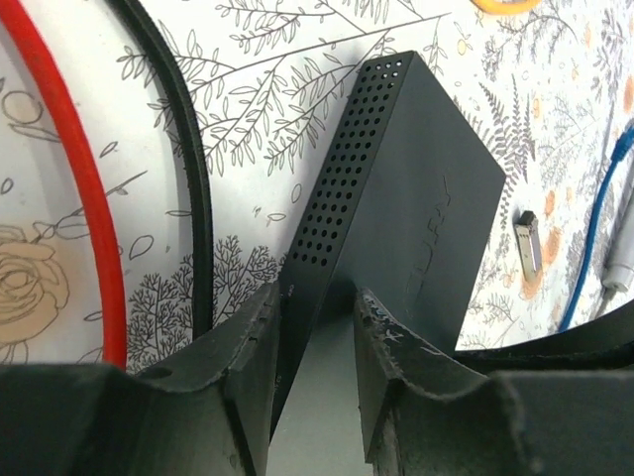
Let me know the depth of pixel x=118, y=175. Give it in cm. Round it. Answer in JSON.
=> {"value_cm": 12}
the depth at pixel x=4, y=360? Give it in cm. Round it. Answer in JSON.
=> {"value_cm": 10}
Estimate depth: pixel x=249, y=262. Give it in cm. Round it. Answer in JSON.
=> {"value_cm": 15}
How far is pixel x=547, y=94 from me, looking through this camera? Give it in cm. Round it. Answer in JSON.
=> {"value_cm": 31}
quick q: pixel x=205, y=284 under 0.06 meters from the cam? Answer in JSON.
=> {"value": false}
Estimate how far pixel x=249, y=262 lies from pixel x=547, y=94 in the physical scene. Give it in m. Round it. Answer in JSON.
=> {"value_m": 0.27}
